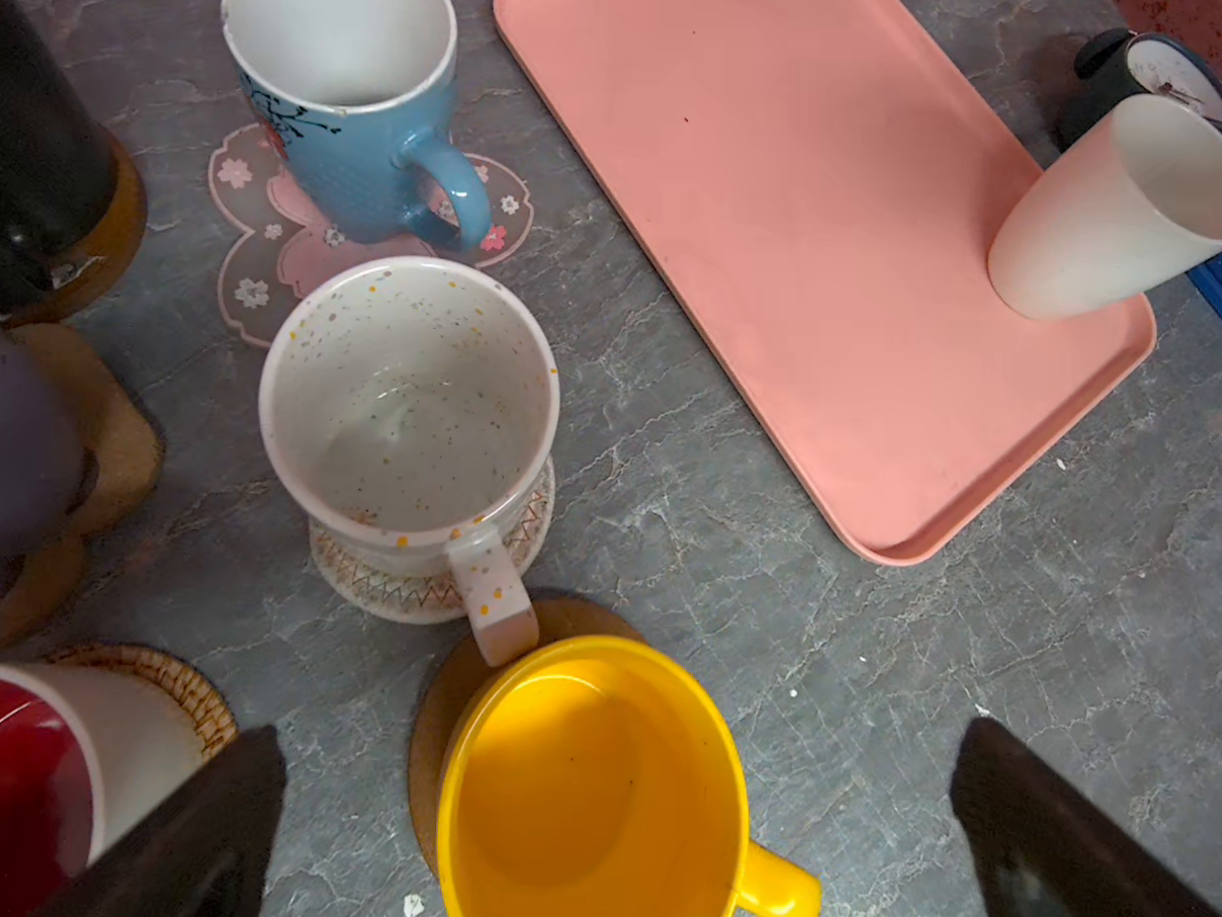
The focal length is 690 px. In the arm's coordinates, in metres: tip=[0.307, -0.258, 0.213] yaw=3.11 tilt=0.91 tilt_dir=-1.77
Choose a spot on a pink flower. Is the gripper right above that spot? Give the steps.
Pink flower: pixel (255, 263)
Going straight down, the gripper lands at: (509, 730)
Error right in the picture ≈ -0.128 m
Error up in the picture ≈ 0.184 m
Picture right, in the arm's axes = (cos(yaw), sin(yaw)) = (cos(3.11), sin(3.11)) = (-1.000, 0.032)
Picture up, in the arm's axes = (-sin(yaw), cos(yaw)) = (-0.032, -1.000)
Move = error right · picture right + error up · picture up = -0.128 · (-1.000, 0.032) + 0.184 · (-0.032, -1.000) = (0.122, -0.188) m
Goal = tip + move = (0.307, -0.258) + (0.122, -0.188) = (0.429, -0.446) m
Distance to move = √(0.122² + (-0.188)²) = 0.224 m
Lined up (within 0.02 m)? 0.224 ≥ 0.02, so no
